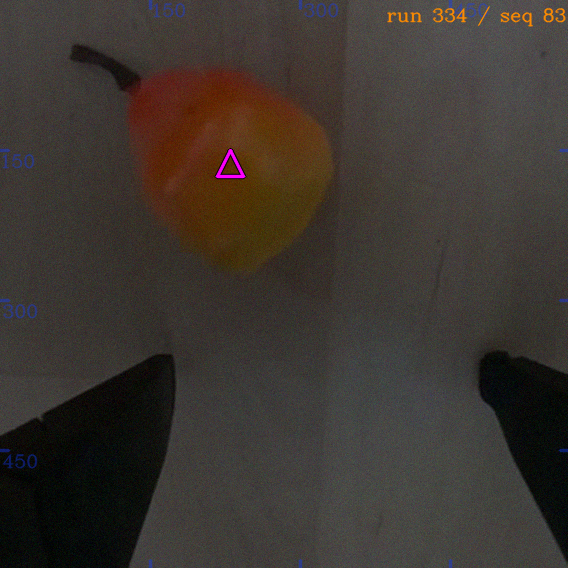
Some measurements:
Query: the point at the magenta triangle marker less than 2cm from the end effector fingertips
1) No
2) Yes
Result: 1) No
